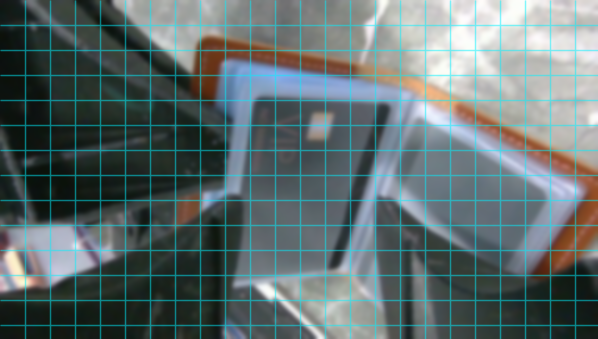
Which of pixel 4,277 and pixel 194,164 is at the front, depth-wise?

Pixel 194,164 is nearer the lens.

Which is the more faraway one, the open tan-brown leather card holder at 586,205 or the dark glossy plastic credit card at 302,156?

Probably the dark glossy plastic credit card.

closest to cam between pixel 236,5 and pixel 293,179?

Closer: pixel 293,179

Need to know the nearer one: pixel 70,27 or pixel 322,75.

Looks like pixel 70,27.

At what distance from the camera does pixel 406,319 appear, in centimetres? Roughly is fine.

Somewhere near 10 cm.

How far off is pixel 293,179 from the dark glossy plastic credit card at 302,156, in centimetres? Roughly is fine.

Best guess: 1 cm.

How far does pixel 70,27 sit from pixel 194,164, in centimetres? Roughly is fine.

I get 6 cm.

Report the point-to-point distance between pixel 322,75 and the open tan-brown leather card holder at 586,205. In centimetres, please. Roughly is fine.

About 10 cm.

